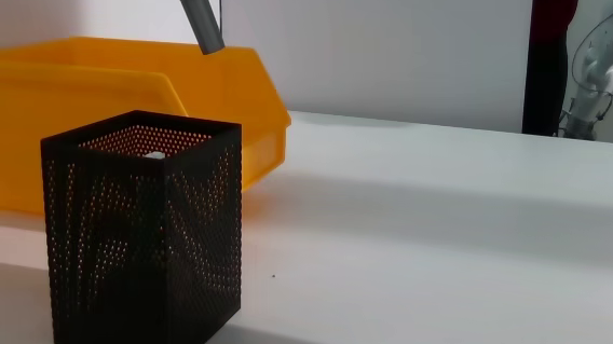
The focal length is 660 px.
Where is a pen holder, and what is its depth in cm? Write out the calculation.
Pixel: (142, 224)
Endpoints: (46, 229), (240, 229)
Apparent size = 240 - 46 = 194 px
Physical size ~ 9.7 cm
Depth = focal length * physical size / apparent size = 660 * 9.7 / 194 = 33.0 cm
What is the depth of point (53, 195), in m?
0.320
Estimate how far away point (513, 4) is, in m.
0.796
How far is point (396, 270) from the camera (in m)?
0.431
